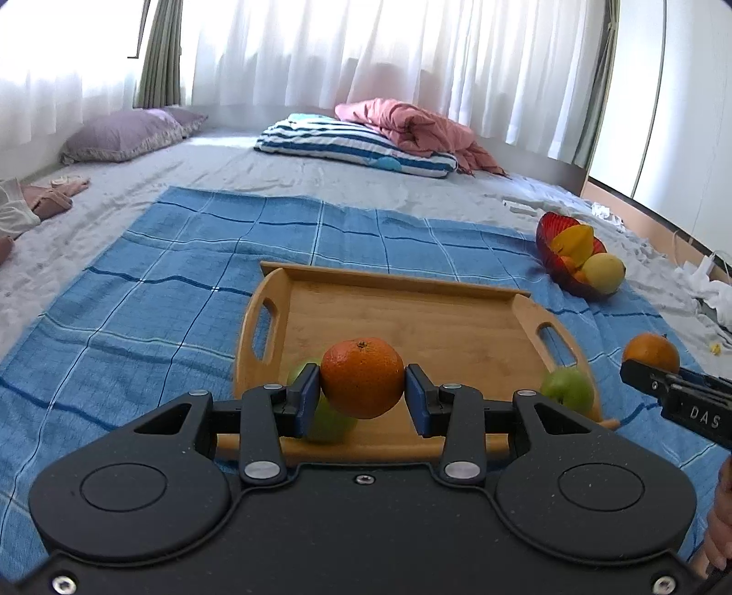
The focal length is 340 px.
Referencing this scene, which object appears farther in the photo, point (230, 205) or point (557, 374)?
point (230, 205)

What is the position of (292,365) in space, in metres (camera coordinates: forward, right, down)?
(0.300, -0.065, 0.069)

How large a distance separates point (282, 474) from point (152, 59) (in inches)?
67.21

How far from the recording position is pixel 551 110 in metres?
1.472

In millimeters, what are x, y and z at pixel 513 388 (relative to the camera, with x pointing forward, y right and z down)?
(317, 153, 103)

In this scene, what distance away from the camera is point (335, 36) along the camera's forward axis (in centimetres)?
127.1

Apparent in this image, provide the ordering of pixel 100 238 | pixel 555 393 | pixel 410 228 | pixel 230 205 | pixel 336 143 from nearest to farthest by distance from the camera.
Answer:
1. pixel 555 393
2. pixel 100 238
3. pixel 230 205
4. pixel 410 228
5. pixel 336 143

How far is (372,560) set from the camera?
0.125 ft

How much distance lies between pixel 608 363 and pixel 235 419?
0.461 m

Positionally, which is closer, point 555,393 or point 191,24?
point 555,393

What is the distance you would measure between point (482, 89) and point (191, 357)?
5.688 feet

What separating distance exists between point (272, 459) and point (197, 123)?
5.415 ft

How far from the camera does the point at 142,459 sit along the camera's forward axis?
5.4 cm

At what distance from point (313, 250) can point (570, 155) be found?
1819mm

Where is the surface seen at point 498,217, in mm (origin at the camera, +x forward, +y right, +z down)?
(871, 366, -194)

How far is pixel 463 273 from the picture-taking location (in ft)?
1.711

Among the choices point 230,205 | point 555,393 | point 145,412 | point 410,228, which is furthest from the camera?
point 410,228

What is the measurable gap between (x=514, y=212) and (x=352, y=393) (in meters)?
0.972

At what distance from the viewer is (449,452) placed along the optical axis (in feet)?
0.219

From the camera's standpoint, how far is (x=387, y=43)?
1.310 metres

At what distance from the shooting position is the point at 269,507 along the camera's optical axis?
4.9 cm

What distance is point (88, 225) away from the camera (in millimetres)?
466
